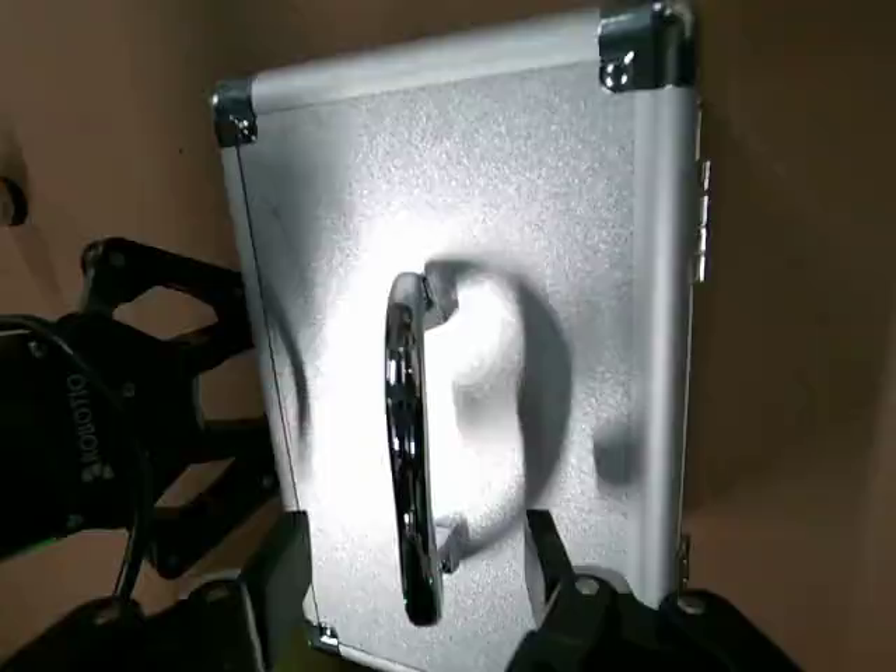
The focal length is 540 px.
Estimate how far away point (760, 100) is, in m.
0.25
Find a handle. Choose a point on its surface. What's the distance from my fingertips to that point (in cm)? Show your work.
Where the fingertips would meet: at (420, 528), depth ≈ 15.6 cm
Handle: at (406, 448), depth ≈ 14.5 cm
Ahead = object depth - fingertip depth = 14.5 - 15.6 = -1.1 cm
Right of the fingertips ≈ -0.3 cm
Down from the fingertips ≈ -2.5 cm
Straight-line distance = √(ahead² + right² + down²) = √((-1.1)² + (-0.3)² + (-2.5)²) = 2.7 cm
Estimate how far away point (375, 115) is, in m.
0.17
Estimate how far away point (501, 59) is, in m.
0.15
